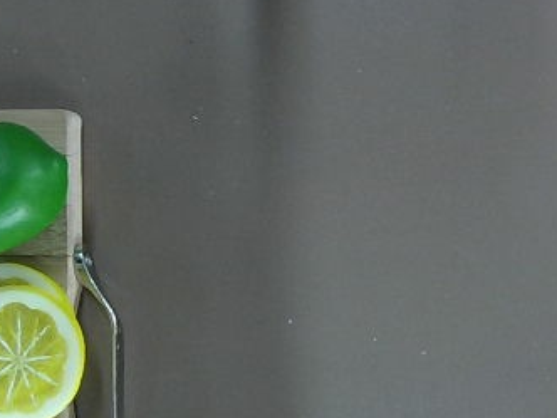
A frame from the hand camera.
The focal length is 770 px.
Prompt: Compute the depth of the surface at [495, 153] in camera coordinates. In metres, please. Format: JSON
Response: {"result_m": 0.34}

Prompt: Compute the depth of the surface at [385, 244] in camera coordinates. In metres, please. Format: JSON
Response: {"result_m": 0.35}

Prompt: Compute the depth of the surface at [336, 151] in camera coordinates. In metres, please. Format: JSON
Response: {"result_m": 0.35}

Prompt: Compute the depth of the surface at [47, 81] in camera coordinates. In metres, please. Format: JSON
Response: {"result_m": 0.36}

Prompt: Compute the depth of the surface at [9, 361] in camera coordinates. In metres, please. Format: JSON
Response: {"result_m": 0.33}

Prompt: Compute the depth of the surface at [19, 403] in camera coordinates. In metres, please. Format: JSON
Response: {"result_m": 0.33}

